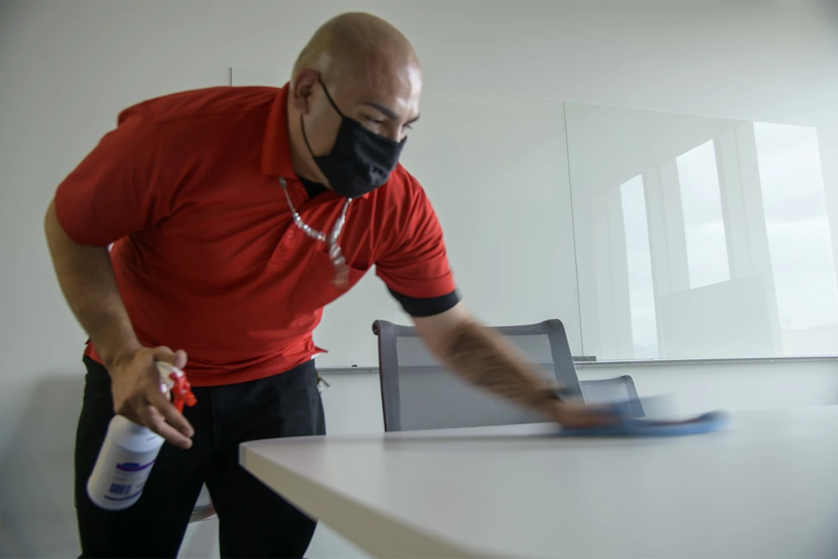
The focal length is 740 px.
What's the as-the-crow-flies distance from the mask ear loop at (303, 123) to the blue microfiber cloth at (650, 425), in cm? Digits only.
62.2
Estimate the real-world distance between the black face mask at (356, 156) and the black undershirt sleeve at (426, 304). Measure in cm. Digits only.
29.2
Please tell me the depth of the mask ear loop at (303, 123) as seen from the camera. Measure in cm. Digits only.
105.5
